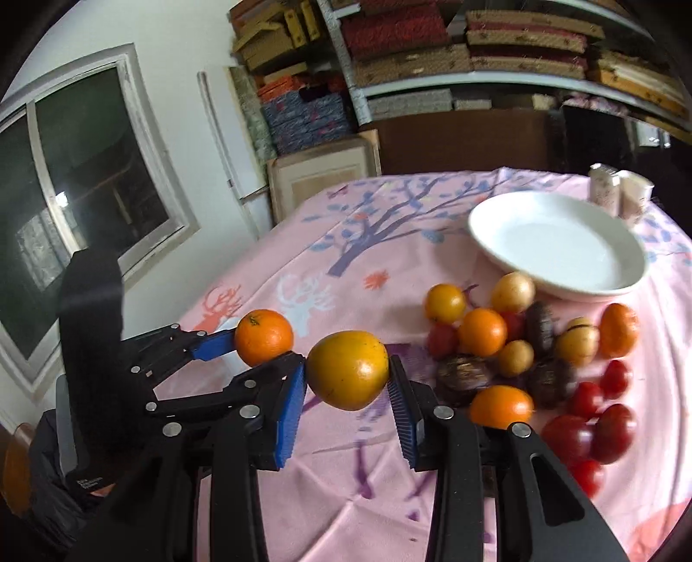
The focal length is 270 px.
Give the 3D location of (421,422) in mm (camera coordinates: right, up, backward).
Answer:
(22, -38, -72)

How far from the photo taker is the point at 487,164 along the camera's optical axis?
36.80 inches

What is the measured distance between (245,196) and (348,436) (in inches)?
57.28

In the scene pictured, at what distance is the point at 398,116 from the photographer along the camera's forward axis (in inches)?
40.18

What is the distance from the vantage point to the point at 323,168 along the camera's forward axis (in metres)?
1.231

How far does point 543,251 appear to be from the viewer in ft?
0.866

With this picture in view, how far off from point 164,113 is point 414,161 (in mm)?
1231

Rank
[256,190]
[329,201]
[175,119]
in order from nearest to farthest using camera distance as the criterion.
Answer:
[329,201], [175,119], [256,190]

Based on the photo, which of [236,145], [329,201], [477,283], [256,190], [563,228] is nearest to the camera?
[477,283]

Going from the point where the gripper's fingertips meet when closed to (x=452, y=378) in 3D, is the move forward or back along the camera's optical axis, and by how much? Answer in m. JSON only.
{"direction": "forward", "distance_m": 0.041}

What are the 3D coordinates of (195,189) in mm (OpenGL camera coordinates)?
(-754, 522, -1089)

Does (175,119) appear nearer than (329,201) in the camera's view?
No

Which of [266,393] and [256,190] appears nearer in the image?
[266,393]

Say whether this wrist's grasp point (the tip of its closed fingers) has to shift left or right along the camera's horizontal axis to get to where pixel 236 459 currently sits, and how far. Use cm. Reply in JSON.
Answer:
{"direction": "left", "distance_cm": 3.0}

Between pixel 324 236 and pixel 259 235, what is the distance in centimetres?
116.3

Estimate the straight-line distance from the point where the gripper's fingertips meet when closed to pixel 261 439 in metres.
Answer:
0.068

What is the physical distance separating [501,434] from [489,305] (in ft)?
0.638

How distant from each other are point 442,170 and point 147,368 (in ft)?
4.031

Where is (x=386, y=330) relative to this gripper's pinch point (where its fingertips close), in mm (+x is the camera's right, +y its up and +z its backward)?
(35, 3, -122)

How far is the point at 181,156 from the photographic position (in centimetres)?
97.2

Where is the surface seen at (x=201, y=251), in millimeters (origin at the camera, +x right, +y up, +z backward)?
(-728, 217, -1172)

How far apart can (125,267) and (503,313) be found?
135.8 centimetres

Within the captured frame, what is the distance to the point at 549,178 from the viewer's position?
433 millimetres

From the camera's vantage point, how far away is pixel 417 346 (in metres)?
0.225

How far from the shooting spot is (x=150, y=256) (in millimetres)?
985

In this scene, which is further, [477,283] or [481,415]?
[477,283]

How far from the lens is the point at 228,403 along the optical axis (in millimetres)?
121
